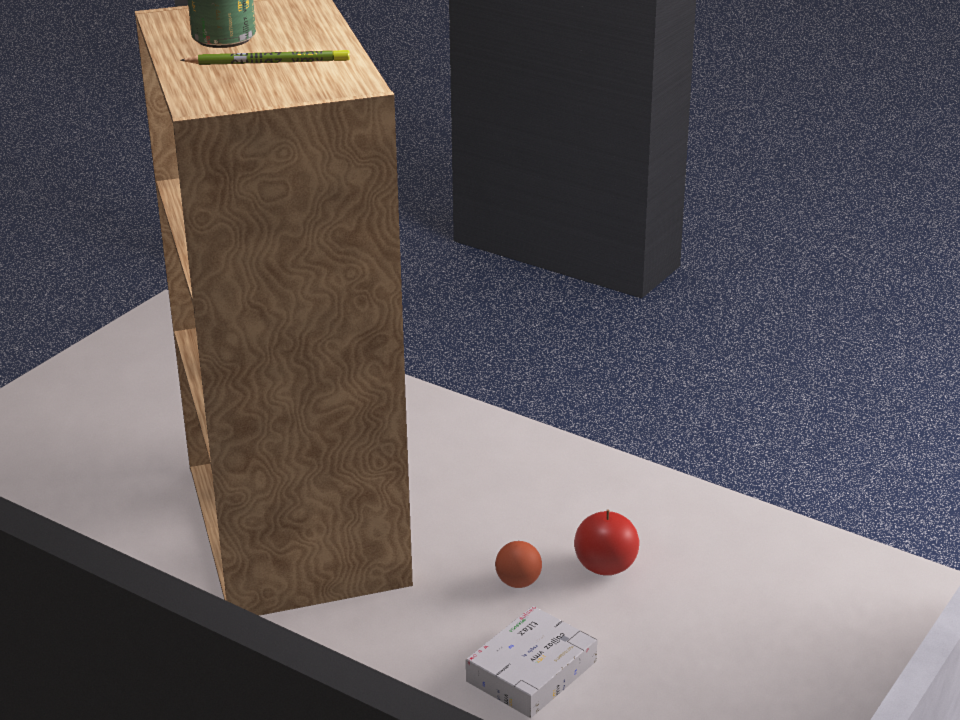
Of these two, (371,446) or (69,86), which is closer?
(371,446)

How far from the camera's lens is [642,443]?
309.6 centimetres

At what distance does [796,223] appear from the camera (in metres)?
3.840

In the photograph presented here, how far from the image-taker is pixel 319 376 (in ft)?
4.630

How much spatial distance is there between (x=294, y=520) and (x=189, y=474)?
265mm

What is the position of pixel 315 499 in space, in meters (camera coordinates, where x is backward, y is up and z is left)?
(-1.474, -0.121, 0.143)

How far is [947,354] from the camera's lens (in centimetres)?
335.1

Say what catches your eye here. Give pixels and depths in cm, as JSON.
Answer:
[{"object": "pen", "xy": [269, 57], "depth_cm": 135.5}]

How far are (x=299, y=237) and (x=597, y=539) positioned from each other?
0.408 meters

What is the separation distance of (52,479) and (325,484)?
1.236 feet

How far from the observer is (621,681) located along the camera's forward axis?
1.443 m

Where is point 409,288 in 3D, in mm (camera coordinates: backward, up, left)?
(-3598, 152, 149)

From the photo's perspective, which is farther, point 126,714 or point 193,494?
point 193,494

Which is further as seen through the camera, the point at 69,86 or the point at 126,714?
the point at 69,86

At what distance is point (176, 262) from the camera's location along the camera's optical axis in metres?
1.589

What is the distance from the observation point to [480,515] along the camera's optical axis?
5.396 feet

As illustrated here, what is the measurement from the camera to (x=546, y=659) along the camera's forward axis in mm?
1429

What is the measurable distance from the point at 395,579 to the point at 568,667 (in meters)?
0.201
